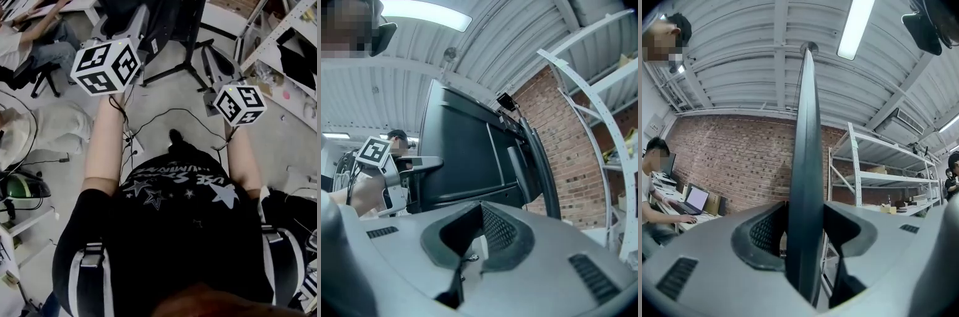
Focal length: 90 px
From where the picture was taken, the spot at pixel <840, 73> is about 1.065 m away.
The spot at pixel <855, 80> sits 1.097 m from the camera.
In the real scene, the spot at pixel <840, 73> and the spot at pixel <751, 139> are separated by 1.765 m, point to point.
